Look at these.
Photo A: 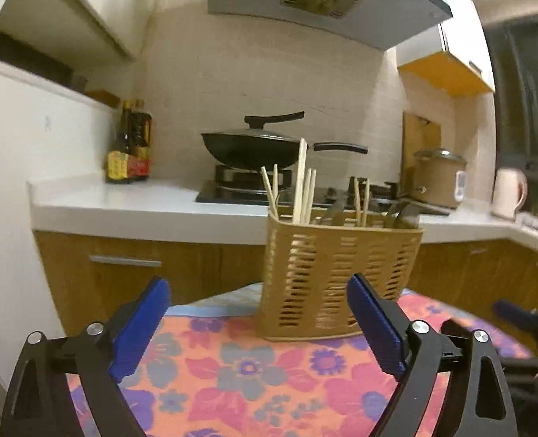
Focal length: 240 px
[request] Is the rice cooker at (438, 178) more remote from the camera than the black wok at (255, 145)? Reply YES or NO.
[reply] YES
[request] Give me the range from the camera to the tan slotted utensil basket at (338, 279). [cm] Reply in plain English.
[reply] It's roughly 24.3 cm from the lens.
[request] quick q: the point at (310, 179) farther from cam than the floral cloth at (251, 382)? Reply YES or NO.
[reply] YES
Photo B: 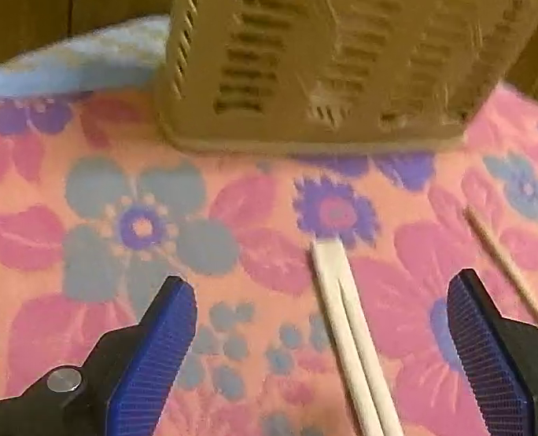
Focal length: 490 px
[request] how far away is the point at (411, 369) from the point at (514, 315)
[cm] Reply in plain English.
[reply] They're about 6.5 cm apart.
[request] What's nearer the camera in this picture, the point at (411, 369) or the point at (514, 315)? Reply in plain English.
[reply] That would be the point at (411, 369).
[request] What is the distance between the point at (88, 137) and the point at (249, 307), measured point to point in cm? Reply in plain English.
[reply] 10.6 cm or so.
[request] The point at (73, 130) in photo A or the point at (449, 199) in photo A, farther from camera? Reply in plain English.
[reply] It's the point at (449, 199) in photo A.
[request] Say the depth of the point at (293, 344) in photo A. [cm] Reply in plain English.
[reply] Maybe 25.3 cm.
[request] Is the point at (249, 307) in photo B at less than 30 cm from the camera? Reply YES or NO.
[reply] YES
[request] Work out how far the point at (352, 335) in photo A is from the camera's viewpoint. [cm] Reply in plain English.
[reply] 27.0 cm from the camera.
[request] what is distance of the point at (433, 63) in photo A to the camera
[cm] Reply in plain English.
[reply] 77.9 cm, roughly.
